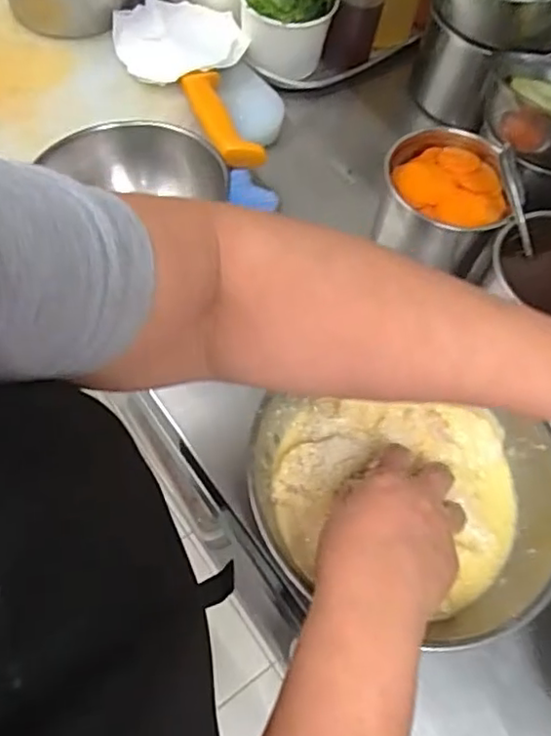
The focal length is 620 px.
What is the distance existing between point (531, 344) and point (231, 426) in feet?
1.105

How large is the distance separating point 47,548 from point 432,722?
0.347 meters

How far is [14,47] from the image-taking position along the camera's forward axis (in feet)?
2.110

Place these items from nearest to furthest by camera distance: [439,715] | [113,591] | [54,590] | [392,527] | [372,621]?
[54,590] < [113,591] < [372,621] < [392,527] < [439,715]

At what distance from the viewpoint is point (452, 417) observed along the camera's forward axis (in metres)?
0.480

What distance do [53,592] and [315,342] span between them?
0.160 metres

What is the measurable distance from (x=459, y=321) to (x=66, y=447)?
0.628 feet

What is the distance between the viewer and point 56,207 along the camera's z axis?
0.741 ft

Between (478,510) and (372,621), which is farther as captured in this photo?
(478,510)

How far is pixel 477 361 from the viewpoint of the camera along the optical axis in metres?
0.303

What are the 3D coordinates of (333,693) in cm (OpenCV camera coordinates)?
(2.7, 15.8, 30.4)

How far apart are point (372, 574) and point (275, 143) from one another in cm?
48.4

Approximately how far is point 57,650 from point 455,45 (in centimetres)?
67.2

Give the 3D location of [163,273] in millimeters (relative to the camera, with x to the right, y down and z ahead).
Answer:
(-54, -45, 292)

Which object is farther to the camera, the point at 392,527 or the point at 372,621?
the point at 392,527

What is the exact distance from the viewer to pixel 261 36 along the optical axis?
0.652 metres

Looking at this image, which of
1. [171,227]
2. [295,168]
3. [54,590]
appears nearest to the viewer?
[54,590]

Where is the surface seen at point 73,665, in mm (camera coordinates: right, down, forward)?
(-69, 102, 209)

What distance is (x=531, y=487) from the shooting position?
1.497 ft

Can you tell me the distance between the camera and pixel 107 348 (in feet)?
0.824

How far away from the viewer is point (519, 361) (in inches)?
12.00

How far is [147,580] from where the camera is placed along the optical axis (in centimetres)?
26.2

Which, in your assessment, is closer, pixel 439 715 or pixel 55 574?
pixel 55 574
